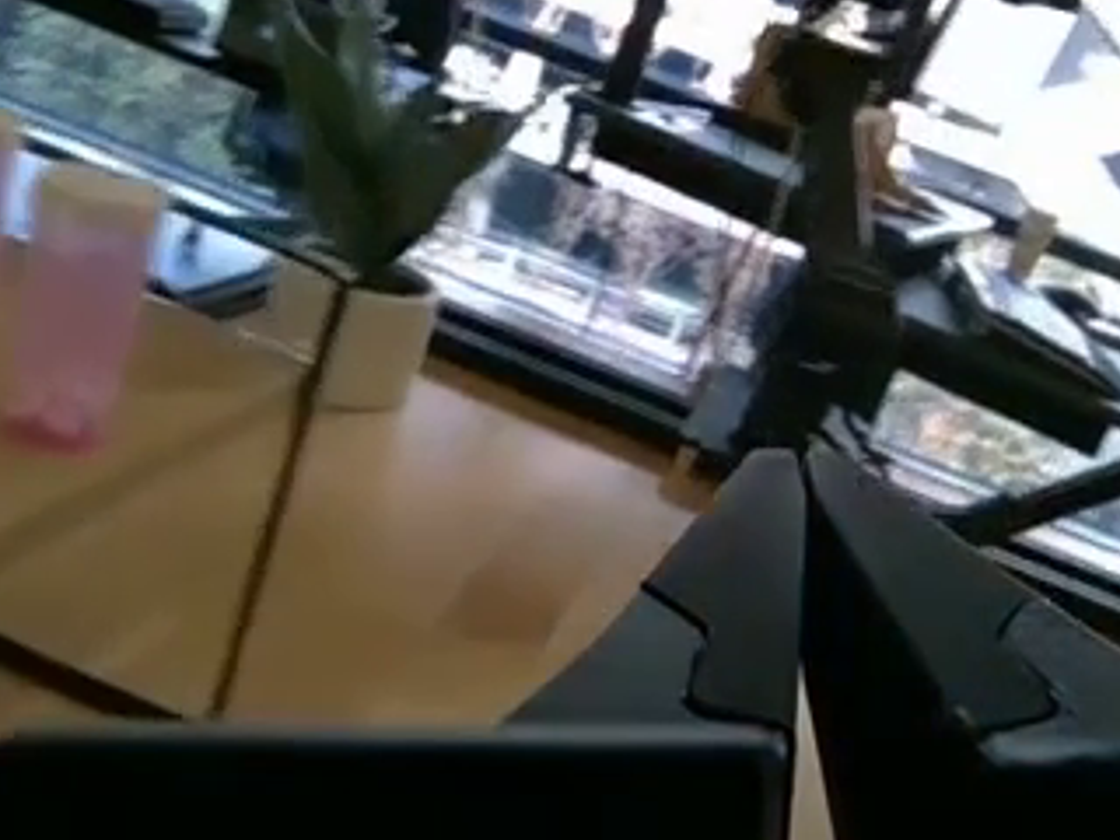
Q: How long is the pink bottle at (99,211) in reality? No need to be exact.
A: 7 cm.
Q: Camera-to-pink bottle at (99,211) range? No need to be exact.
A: 25 cm.
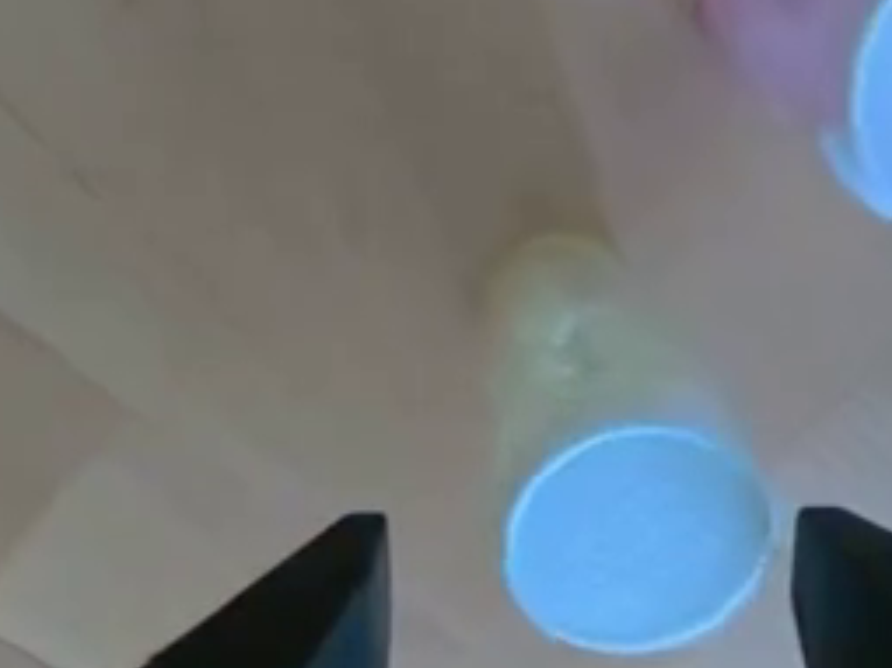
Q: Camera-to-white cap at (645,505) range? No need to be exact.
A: 10 cm.
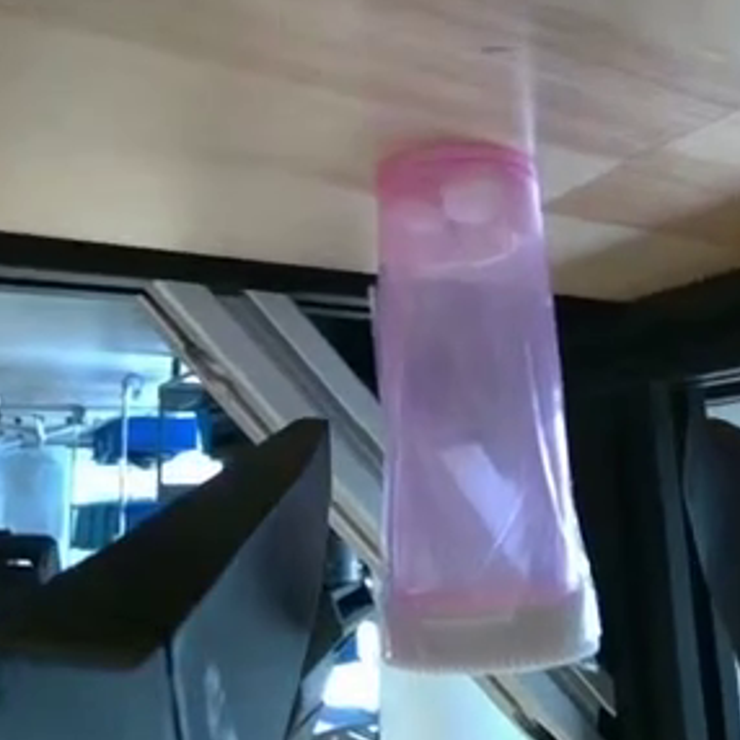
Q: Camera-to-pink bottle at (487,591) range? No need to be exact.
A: 9 cm.
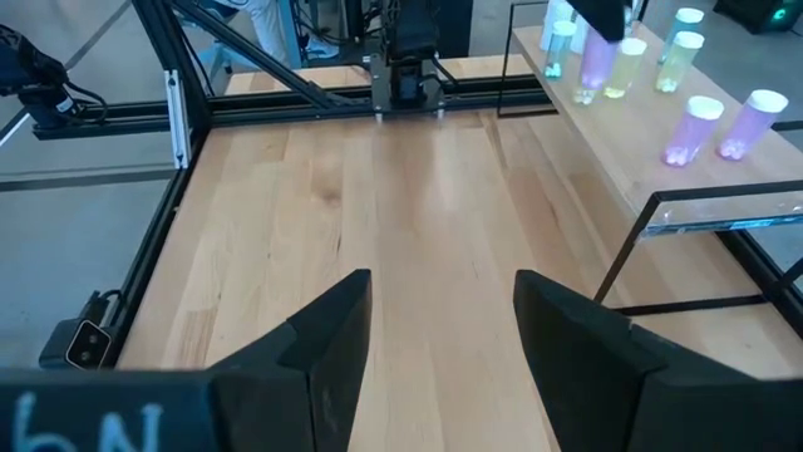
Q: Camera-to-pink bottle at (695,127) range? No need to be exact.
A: 35 cm.
